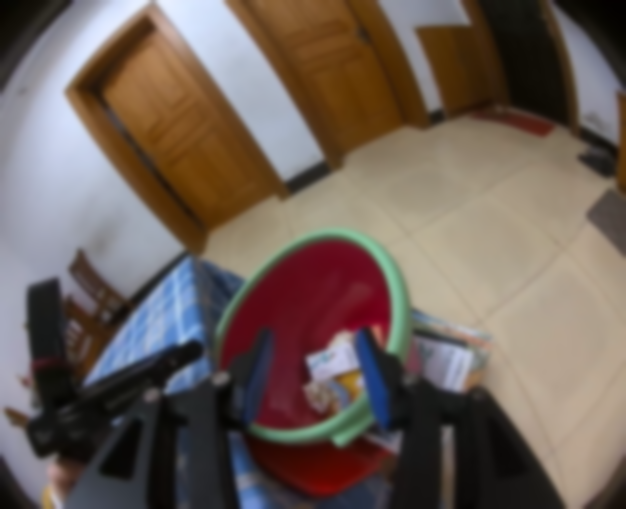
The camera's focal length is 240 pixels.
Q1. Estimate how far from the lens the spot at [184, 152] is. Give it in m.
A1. approx. 1.6 meters

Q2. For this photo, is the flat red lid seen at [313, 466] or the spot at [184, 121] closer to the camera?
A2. the flat red lid seen at [313, 466]

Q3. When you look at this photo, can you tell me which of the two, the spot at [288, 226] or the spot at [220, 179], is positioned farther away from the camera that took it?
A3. the spot at [220, 179]

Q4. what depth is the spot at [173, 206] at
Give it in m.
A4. approx. 1.7 meters

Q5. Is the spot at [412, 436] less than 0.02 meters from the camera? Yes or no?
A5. no

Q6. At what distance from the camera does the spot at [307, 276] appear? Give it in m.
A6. approx. 0.4 meters

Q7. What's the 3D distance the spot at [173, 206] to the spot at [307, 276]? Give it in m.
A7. approx. 1.9 meters

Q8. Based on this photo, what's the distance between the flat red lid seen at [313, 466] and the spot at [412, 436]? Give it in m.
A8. approx. 0.2 meters

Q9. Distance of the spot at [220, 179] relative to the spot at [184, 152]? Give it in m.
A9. approx. 0.4 meters

